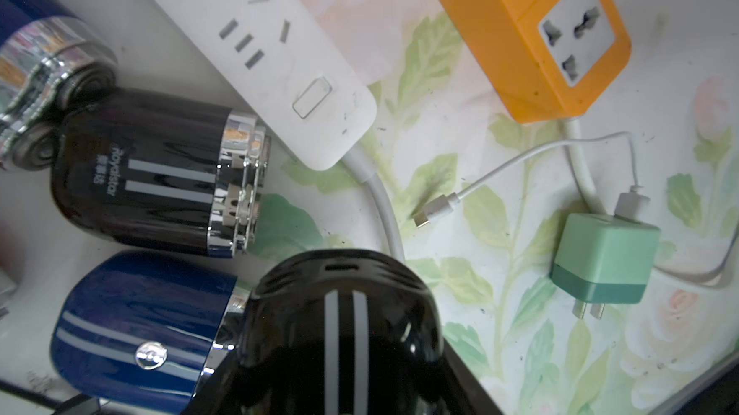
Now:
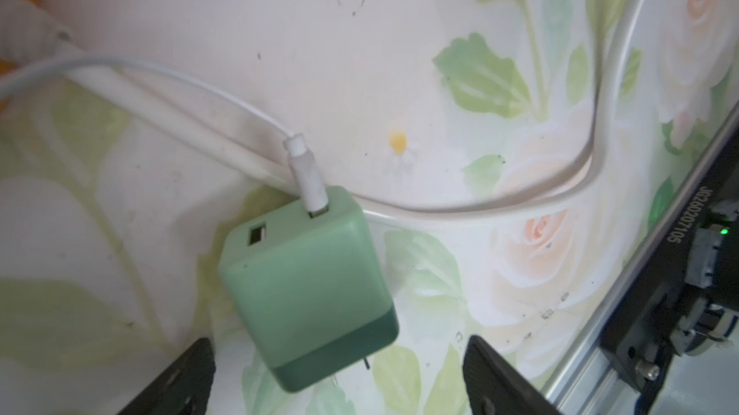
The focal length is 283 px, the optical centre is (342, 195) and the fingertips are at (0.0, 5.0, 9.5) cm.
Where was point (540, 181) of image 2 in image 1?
[688, 273]
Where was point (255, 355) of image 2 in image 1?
[535, 283]
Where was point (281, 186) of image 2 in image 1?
[591, 203]
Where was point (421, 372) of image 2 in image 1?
[588, 353]
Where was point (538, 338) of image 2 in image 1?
[650, 380]
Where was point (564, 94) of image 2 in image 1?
[718, 229]
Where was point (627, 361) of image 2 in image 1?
out of view
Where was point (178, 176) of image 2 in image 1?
[556, 178]
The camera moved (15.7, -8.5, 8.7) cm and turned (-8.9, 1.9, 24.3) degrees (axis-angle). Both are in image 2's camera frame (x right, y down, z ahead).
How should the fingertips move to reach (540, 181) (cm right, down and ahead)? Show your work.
Same point in image 1: (688, 273)
Lens distortion: small
Without the rotation = (688, 273) rotated by (8.9, -1.9, -24.3) degrees = (661, 85)
Shift in x = 661 - 540 = 121 px
Pixels from centre = 661 - 342 = 319 px
Depth = (focal length * move right - pixels from centre * move ahead) / shift = (283 * 15.7 - 319 * 8.7) / 121 = (4443.1 - 2775.3) / 121 = 1667.8 / 121 = 13.8 cm
Right of the camera = (x - centre x) * depth / focal length = (540 - 342) * 13.8 / 283 = 9.7 cm
Down from the camera = (y - centre y) * depth / focal length = (181 - 195) * 13.8 / 283 = -0.7 cm
From the fingertips = (right, down, depth) - fingertips = (9.7, -0.7, 13.8) - (0.0, 5.0, 9.5) = (9.7, -5.7, 4.3) cm
Would the fingertips close on that exact spot? no
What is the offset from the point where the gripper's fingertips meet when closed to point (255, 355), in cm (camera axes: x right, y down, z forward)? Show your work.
Same point in image 1: (535, 283)
Lens distortion: small
Without the rotation = (535, 283) rotated by (8.9, -1.9, -24.3) degrees = (529, 156)
Shift in x = 529 - 255 = 274 px
Pixels from centre = 529 - 342 = 187 px
Depth = (focal length * move right - pixels from centre * move ahead) / shift = (283 * 15.7 - 187 * 8.7) / 274 = (4443.1 - 1626.9) / 274 = 2816.2 / 274 = 10.3 cm
Right of the camera ≈ -3.1 cm
Down from the camera ≈ 5.5 cm
From the fingertips = (right, down, depth) - fingertips = (-3.1, 5.5, 10.3) - (0.0, 5.0, 9.5) = (-3.1, 0.5, 0.8) cm
Would the fingertips close on that exact spot? maybe
